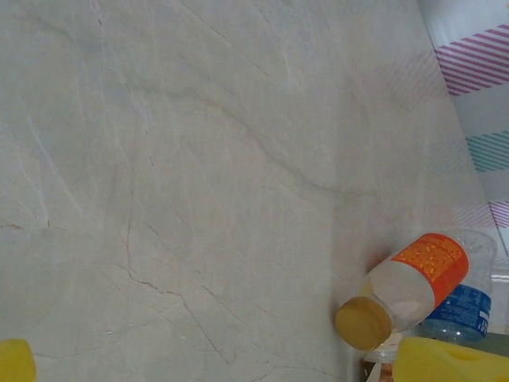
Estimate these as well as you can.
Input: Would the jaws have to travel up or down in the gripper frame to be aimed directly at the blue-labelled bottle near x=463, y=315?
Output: down
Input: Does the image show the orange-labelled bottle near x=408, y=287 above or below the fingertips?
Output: Above.
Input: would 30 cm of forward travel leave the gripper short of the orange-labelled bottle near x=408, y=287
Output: No.
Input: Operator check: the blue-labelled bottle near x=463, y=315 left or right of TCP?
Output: right
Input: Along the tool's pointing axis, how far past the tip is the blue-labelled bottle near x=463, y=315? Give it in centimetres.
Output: 23.2
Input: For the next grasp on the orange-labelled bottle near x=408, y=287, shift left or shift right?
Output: right
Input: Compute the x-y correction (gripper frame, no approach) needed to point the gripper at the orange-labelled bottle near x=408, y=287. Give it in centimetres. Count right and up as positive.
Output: 17.3, -11.7
